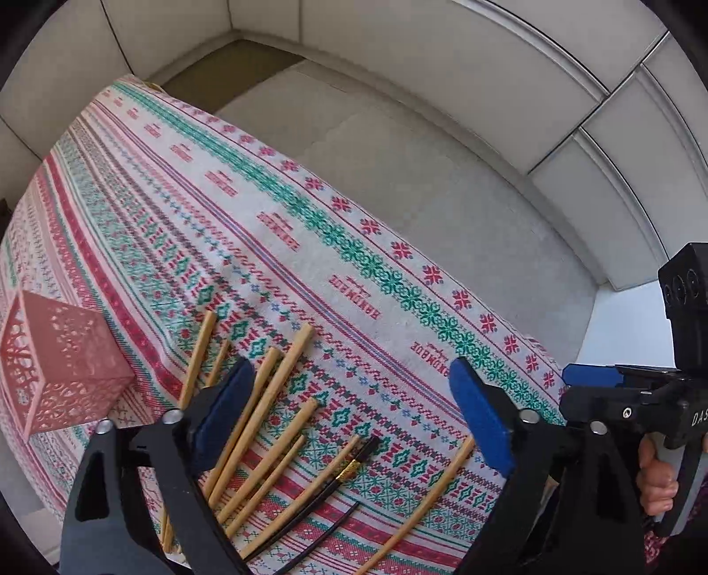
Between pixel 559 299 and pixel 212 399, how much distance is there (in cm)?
74.9

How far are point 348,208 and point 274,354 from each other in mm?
114

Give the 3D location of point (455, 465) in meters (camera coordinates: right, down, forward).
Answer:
(0.073, 0.126, 0.156)

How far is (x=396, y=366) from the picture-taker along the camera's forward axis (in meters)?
0.17

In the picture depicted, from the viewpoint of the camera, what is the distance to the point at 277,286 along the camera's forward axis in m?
0.18

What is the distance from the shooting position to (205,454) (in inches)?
2.52

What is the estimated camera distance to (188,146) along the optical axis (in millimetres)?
197

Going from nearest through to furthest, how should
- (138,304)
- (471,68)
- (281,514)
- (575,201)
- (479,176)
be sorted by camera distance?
(281,514) < (138,304) < (471,68) < (575,201) < (479,176)

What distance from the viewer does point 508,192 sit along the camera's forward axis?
606 mm

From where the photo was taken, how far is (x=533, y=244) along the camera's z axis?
581 millimetres

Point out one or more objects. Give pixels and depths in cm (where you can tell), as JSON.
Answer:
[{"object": "table", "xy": [283, 186], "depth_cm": 19.2}, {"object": "pink perforated box", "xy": [58, 367]}]

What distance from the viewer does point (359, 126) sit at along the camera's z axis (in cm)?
60.0

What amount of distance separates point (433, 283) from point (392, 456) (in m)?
0.12

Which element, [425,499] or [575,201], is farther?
[575,201]

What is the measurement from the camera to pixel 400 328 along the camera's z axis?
0.18 metres

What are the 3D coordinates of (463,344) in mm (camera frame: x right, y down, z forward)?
(77, 39, 178)

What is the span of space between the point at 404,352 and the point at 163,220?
0.21 m

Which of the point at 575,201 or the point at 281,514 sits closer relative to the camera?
the point at 281,514
